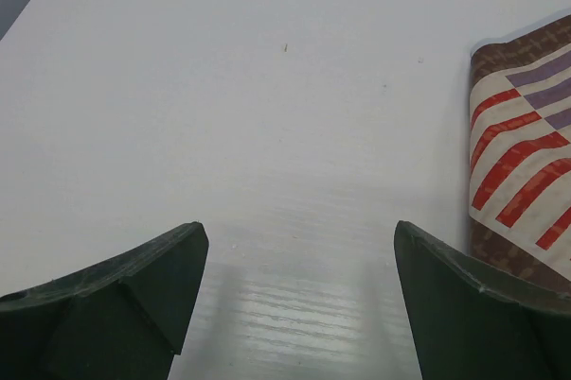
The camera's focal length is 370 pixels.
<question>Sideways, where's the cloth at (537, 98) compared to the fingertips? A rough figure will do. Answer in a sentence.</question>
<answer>The TCP must translate sideways to align with the cloth at (537, 98), by 14 cm right.</answer>
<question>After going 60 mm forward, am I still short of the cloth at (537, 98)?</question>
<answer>Yes.</answer>
